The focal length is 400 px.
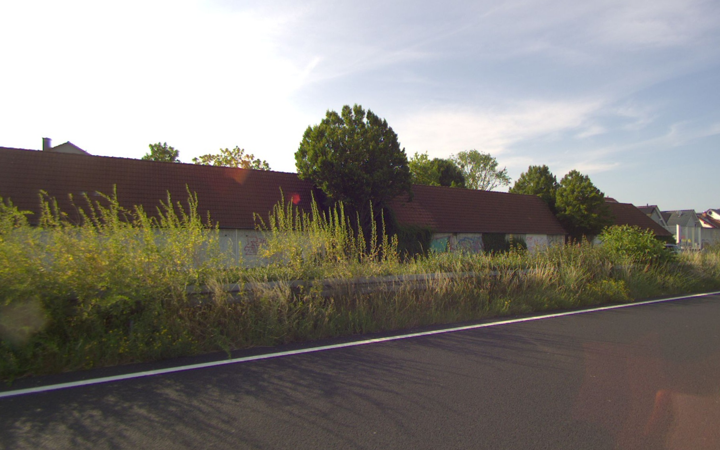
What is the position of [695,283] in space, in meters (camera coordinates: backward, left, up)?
(-12.06, -10.12, -1.71)

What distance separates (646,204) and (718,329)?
8114 centimetres

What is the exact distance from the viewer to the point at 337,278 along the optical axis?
6.91 m

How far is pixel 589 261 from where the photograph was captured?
1045cm

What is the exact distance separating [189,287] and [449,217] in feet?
99.1

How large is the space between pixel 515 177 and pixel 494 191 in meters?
7.70

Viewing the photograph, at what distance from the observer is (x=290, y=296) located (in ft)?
21.2

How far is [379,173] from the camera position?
25143 mm

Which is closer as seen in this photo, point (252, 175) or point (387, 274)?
point (387, 274)

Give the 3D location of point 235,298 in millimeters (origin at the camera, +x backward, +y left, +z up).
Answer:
(-5988, 1885, -1071)

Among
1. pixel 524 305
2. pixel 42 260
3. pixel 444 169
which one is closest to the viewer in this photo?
pixel 42 260

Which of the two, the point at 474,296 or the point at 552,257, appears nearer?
the point at 474,296

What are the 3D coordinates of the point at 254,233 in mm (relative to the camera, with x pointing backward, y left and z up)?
(-24977, 6648, -510)

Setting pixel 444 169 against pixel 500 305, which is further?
pixel 444 169

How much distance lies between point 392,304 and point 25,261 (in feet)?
17.2

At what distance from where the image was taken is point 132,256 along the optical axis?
5819 millimetres

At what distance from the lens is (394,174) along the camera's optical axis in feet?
86.2

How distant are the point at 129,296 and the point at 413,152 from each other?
64.6 metres

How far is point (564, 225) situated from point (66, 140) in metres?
48.1

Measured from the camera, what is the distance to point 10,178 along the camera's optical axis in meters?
20.2

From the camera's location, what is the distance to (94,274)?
451 centimetres

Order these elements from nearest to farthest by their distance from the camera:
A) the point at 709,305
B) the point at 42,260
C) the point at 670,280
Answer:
the point at 42,260, the point at 709,305, the point at 670,280

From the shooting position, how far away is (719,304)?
8.82m
